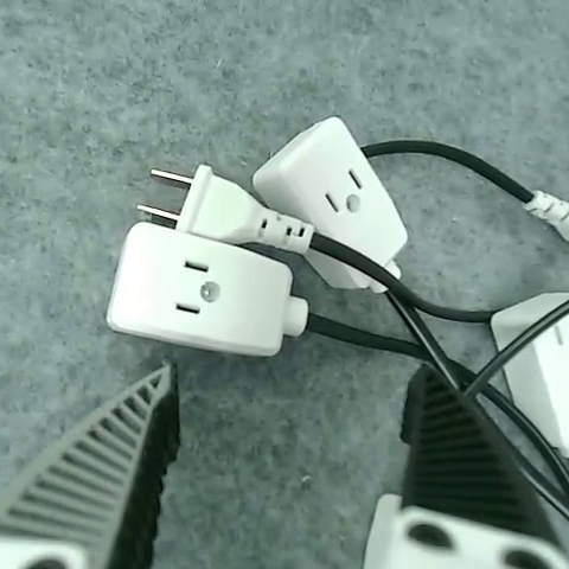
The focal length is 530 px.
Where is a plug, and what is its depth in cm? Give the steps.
Location: (187, 289)
Edges: (116, 273), (306, 317)
Size in the image = sqrt((306 - 116)^2 + (317 - 273)^2) = 195 px
True size: about 5.7 cm
Depth = focal length * true size / size in the image = 530 * 5.7 / 195 = 15.5 cm
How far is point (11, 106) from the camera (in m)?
0.16
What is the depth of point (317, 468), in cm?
16.8
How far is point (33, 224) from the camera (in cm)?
15.8
